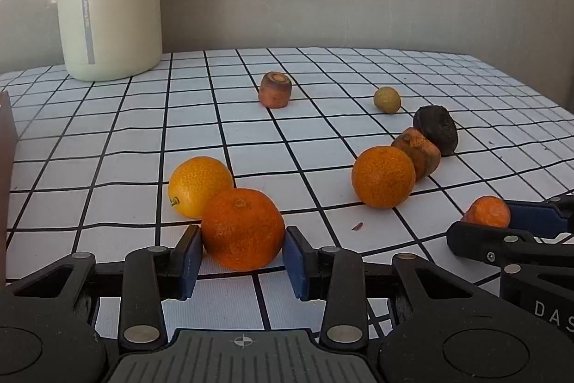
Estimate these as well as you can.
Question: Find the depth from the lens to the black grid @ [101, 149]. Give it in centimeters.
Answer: 25.4 cm.

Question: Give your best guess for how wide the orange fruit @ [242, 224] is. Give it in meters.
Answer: 0.035 m.

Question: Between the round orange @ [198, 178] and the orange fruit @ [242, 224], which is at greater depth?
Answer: The round orange.

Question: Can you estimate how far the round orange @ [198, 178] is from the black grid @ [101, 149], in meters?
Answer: 0.118 m.

